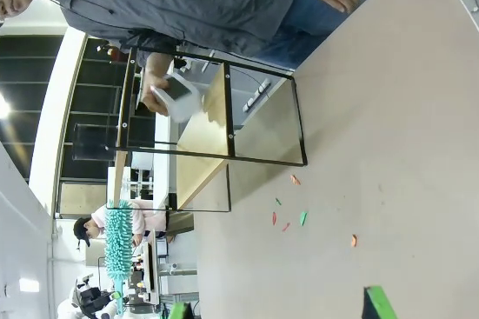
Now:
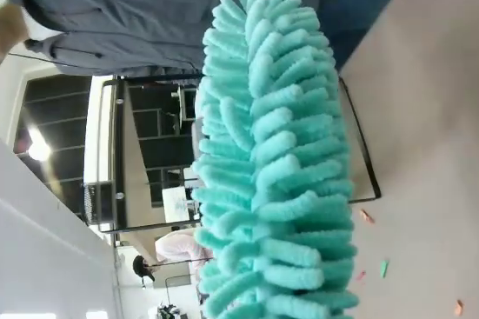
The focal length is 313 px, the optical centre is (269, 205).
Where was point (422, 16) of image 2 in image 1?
[357, 40]
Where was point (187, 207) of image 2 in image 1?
[130, 188]
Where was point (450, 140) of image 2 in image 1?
[358, 124]
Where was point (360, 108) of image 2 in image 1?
[302, 100]
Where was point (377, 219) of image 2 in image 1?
[303, 181]
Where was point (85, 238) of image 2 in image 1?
[28, 204]
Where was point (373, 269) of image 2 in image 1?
[295, 220]
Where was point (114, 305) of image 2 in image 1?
[46, 277]
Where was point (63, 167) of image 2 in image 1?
[16, 129]
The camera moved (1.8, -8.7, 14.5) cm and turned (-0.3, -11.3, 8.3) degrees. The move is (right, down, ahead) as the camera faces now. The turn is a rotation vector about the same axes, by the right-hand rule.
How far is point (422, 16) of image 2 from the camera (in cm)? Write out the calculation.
In image 1: (357, 40)
Lens distortion: too large to triangulate
Depth ≈ 28.2 cm
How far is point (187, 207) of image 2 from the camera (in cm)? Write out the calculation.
In image 1: (130, 188)
Lens distortion: too large to triangulate
Depth ≈ 513.7 cm
